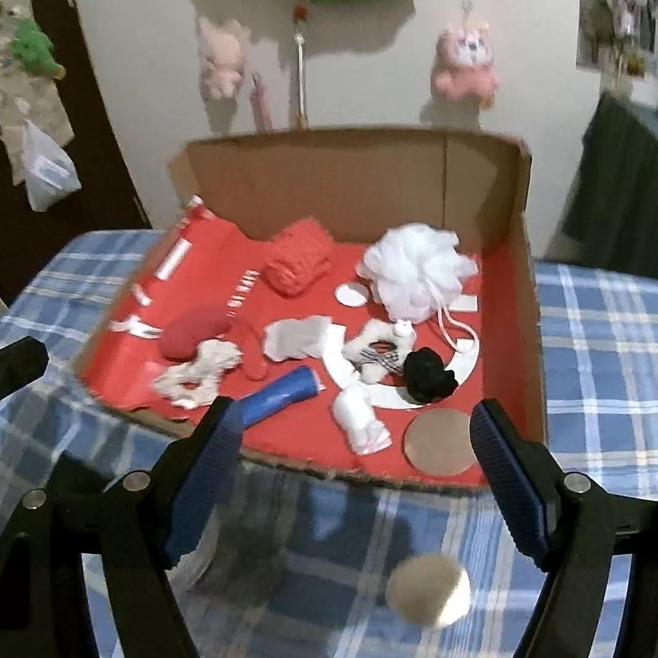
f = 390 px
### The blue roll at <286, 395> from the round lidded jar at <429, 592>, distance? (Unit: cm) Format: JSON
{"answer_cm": 18.2}

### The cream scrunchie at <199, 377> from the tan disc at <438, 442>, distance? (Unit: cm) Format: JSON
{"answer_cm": 20.1}

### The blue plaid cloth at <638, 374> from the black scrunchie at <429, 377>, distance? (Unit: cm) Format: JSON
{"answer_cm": 20.3}

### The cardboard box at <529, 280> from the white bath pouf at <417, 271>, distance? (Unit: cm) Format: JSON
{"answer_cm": 9.7}

